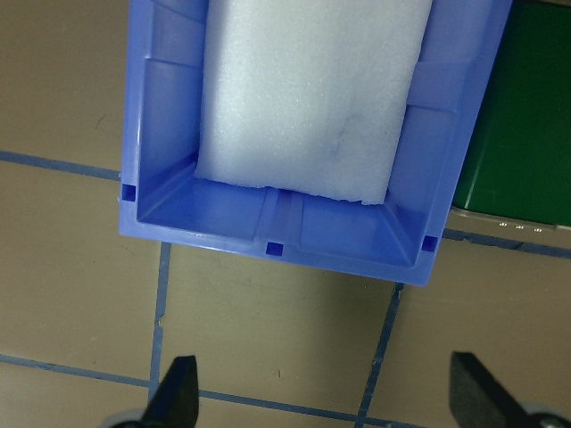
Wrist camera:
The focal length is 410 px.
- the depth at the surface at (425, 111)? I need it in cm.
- approximately 28.2 cm
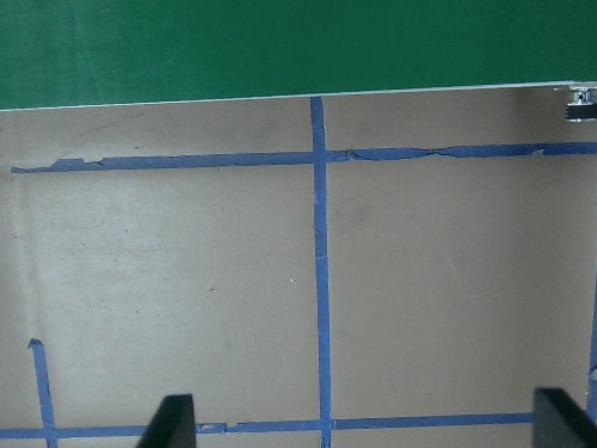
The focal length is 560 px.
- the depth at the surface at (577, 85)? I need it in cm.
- approximately 36.5 cm
